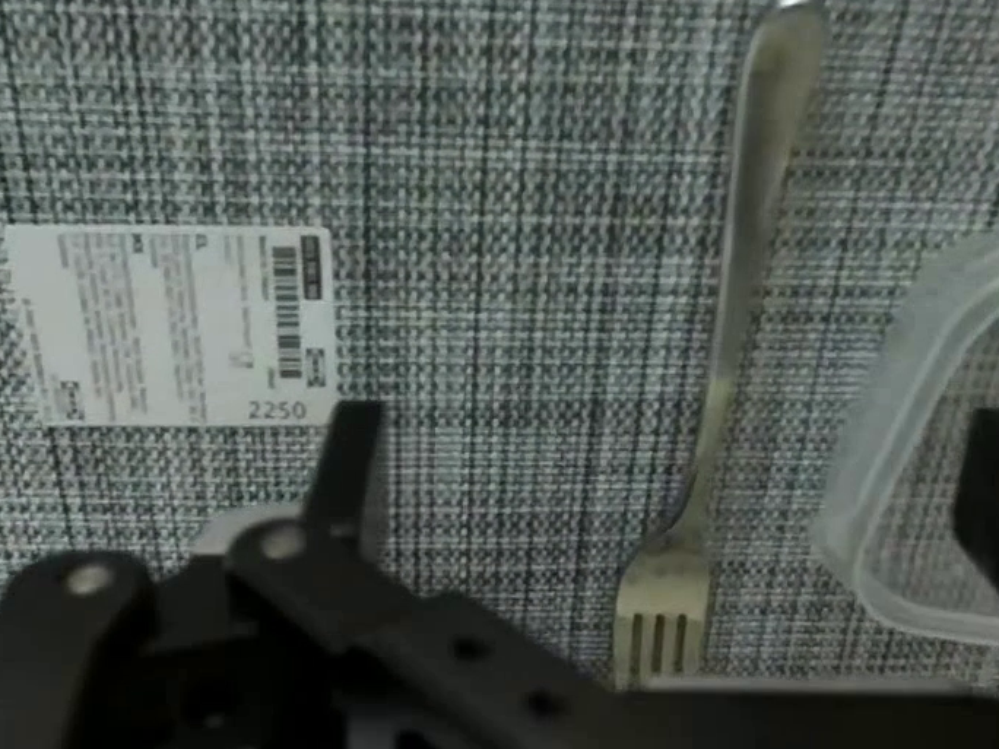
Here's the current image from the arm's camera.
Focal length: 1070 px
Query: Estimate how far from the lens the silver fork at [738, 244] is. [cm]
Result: Roughly 20.4 cm from the viewpoint.
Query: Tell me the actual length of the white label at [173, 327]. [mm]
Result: I'd put the white label at [173, 327] at 62 mm.
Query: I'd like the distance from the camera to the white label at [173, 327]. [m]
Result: 0.211 m or so.
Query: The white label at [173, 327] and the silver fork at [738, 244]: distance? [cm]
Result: approx 11.1 cm
